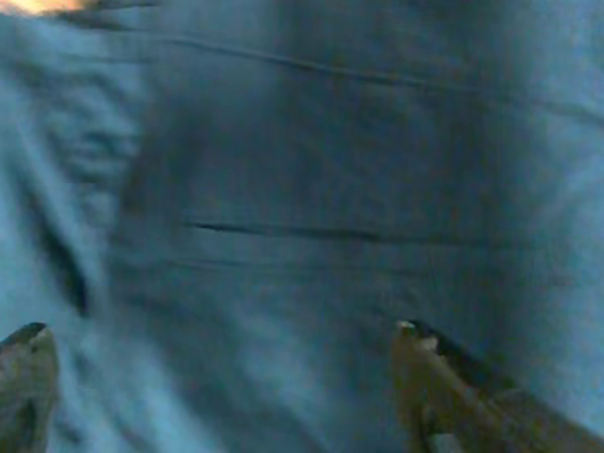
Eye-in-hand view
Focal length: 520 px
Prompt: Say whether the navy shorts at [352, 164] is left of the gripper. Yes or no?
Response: no

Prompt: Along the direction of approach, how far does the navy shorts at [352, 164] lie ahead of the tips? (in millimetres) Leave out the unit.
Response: 130

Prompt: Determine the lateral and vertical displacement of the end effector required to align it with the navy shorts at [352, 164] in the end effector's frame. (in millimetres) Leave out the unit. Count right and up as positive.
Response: 55, -26

